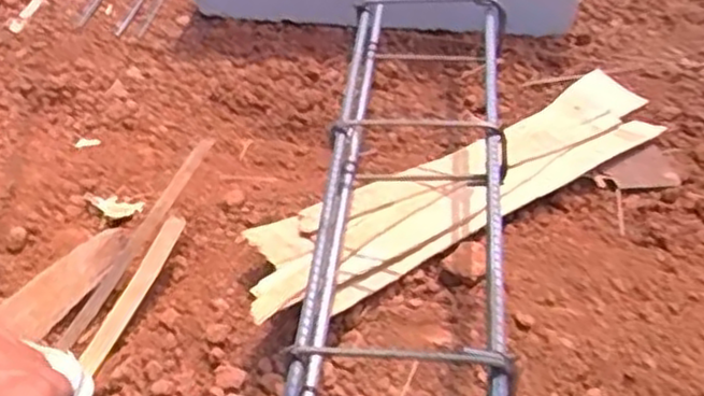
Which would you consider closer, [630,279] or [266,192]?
[630,279]

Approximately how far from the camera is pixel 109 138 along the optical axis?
1.019 m

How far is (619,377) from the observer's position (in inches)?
25.06

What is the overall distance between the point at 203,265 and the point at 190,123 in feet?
1.148

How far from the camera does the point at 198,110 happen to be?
3.596 feet

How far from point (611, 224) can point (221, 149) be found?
49.1cm

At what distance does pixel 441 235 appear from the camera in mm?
771

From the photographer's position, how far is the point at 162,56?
1191 millimetres

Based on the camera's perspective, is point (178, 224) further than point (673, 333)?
Yes

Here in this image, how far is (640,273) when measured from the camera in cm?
74.8

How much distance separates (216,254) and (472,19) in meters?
0.579

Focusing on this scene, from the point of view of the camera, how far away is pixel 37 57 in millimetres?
1179

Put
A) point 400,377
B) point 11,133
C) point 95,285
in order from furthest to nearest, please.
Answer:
point 11,133
point 95,285
point 400,377

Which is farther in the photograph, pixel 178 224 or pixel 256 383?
pixel 178 224

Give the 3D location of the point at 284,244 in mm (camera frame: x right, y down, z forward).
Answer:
(-64, 44, 724)

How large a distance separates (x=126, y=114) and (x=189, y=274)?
16.00 inches

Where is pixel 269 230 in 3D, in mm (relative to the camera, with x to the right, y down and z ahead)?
(-80, 32, 743)

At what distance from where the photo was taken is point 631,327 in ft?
2.224

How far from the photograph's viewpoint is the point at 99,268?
2.509ft

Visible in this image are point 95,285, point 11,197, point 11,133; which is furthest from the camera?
point 11,133

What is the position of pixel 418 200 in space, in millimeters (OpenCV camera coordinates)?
(71, 3, 814)

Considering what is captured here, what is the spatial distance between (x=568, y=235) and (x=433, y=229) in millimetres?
157

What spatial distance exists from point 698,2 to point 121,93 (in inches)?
35.58
